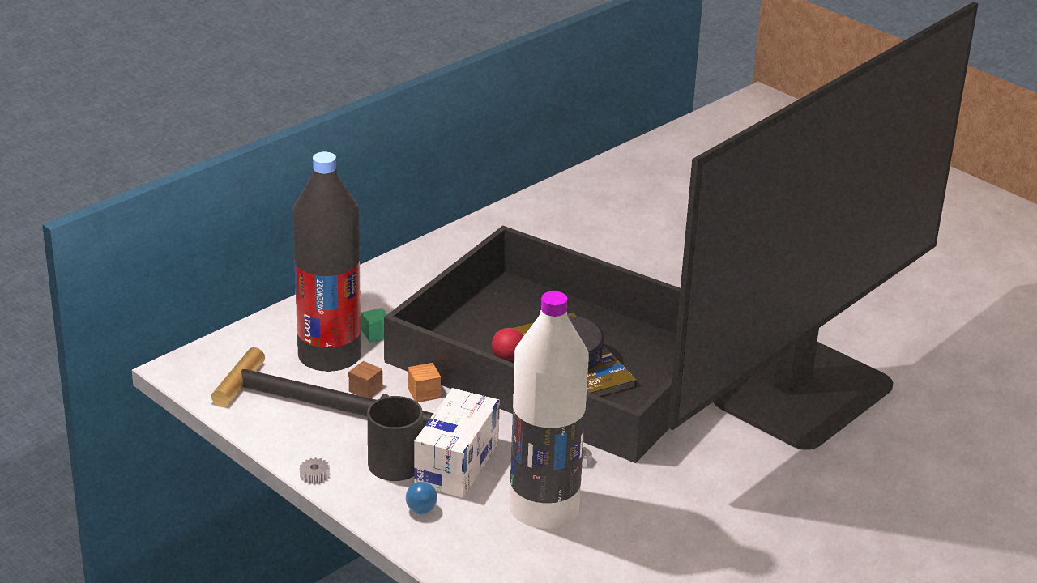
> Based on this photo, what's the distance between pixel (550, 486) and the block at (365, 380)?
1 foot
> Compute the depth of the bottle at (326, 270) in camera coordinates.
8 feet
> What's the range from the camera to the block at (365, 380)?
8 feet
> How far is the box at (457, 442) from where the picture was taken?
8 feet
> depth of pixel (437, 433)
8 feet
